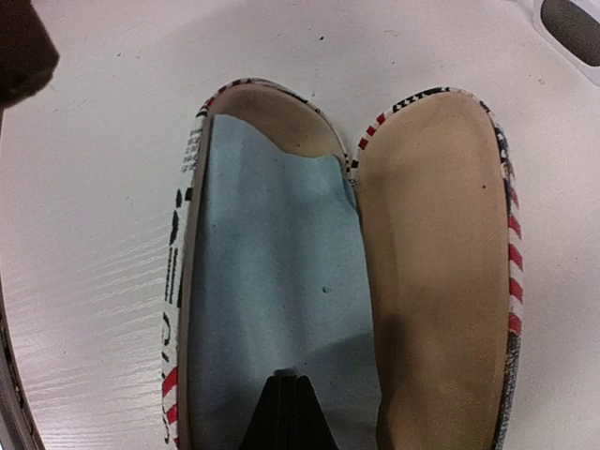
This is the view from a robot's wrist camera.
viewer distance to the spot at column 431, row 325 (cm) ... 8.2
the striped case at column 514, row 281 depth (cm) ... 6.3
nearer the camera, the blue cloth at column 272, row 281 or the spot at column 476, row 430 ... spot at column 476, row 430
